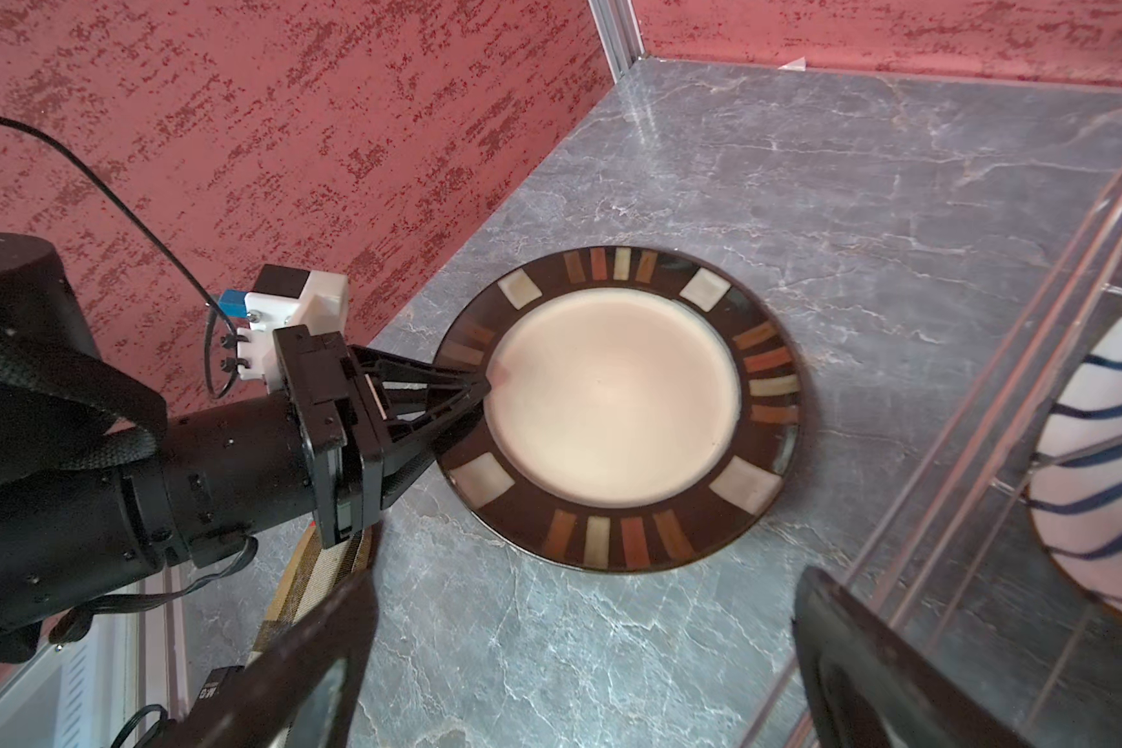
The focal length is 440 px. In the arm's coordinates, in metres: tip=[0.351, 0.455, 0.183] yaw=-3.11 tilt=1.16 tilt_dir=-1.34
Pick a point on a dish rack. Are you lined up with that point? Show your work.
Dish rack: at (1083, 681)
Going straight down, the gripper lands at: (714, 656)
Gap right in the image ~ 0.137 m
Gap up in the image ~ -0.012 m
Image right, in the arm's axes = (cos(yaw), sin(yaw)) = (cos(-3.11), sin(-3.11)) = (-1.000, -0.032)
Image up, in the arm's axes = (-sin(yaw), cos(yaw)) = (0.032, -1.000)
Move = gap right * image right + gap up * image up = 0.137 * (-1.000, -0.032) + (-0.012) * (0.032, -1.000) = (-0.137, 0.008) m
Target = tip + move = (0.351, 0.455) + (-0.137, 0.008) = (0.214, 0.463) m
Distance to move = sqrt((-0.137)**2 + 0.008**2) = 0.137 m
Lined up (within 0.02 m)? 0.137 >= 0.02, so no
